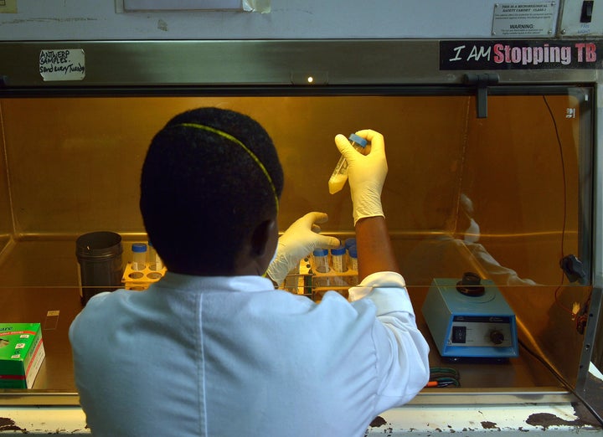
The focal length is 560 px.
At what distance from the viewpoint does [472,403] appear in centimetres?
134

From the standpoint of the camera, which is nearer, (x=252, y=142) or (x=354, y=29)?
(x=252, y=142)

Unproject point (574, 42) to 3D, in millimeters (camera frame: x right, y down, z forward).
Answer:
(597, -385, 1226)

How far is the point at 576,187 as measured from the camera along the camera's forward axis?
4.35 ft

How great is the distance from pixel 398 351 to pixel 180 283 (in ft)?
1.24

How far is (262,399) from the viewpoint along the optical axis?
2.41ft

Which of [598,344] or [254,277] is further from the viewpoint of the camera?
[598,344]

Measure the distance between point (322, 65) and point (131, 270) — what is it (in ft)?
2.59

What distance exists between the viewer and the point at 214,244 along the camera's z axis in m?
0.74

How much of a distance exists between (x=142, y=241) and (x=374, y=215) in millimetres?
754

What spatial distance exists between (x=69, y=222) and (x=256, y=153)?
1142mm

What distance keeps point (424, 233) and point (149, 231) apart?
1122mm

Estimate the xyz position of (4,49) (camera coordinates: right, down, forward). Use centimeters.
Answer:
(-62, -35, 117)

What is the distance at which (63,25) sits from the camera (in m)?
1.16

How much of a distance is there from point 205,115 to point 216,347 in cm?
30

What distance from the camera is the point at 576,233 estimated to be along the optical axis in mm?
1335

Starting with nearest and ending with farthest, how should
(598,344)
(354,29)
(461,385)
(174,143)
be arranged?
(174,143), (354,29), (461,385), (598,344)

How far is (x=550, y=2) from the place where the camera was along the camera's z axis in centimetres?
120

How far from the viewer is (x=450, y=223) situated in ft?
5.76

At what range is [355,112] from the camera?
1.54 meters

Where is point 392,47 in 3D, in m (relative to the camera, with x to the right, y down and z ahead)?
(0.19, -0.37, 1.20)

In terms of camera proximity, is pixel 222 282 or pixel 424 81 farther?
pixel 424 81

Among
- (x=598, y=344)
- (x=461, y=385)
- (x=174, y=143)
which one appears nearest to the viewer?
(x=174, y=143)
